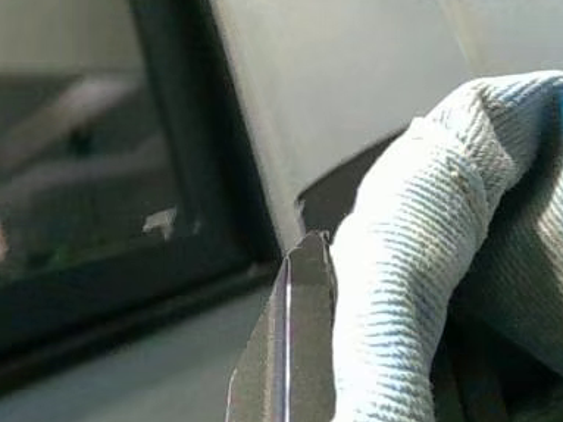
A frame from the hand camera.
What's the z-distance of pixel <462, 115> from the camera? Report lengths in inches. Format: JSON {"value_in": 3}
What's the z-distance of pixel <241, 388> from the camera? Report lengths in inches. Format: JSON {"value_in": 3}
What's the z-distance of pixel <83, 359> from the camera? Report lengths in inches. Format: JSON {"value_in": 26}
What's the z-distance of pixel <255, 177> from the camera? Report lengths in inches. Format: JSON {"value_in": 35}
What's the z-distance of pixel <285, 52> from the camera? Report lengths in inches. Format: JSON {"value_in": 34}
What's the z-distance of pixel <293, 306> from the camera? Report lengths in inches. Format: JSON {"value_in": 3}
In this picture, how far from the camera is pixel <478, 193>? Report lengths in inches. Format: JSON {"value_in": 3}
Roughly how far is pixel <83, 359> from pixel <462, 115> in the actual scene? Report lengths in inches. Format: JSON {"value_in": 26}
